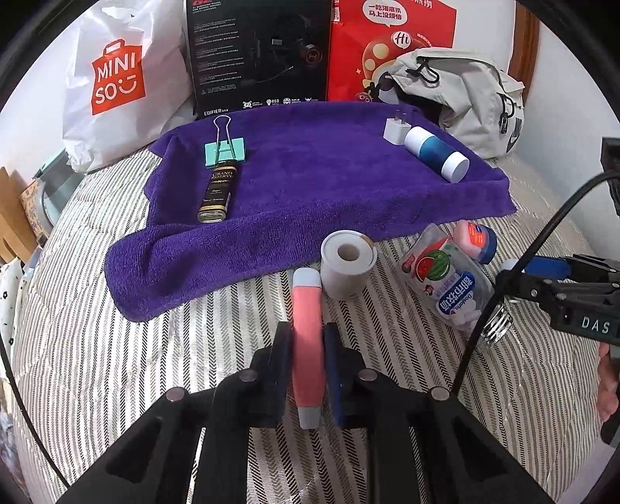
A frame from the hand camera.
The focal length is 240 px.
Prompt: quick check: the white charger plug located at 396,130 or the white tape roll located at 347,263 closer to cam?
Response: The closer one is the white tape roll.

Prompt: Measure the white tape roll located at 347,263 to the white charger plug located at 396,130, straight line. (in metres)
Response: That's roughly 0.226m.

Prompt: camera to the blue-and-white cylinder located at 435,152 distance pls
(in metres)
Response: 0.205m or so.

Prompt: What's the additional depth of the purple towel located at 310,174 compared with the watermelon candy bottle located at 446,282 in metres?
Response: The purple towel located at 310,174 is 0.085m farther back.

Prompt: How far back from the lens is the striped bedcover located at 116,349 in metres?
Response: 0.112m from the camera.

